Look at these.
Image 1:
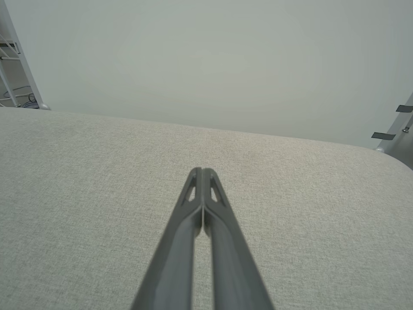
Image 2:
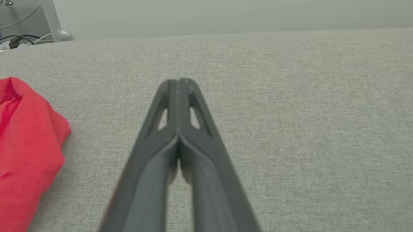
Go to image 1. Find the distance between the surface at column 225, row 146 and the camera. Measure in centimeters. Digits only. 40.3
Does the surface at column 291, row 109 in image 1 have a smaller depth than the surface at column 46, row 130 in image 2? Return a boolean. False
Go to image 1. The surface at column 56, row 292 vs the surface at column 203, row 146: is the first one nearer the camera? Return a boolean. True
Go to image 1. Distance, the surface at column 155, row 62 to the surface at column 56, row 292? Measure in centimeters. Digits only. 57.8
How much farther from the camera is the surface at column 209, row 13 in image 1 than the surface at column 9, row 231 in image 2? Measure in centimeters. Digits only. 30.2
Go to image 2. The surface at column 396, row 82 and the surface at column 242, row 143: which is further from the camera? surface at column 396, row 82
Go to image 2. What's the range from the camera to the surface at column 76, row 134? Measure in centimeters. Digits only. 30.5
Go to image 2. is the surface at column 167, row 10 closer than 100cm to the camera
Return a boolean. True
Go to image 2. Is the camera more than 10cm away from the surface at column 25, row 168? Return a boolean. True
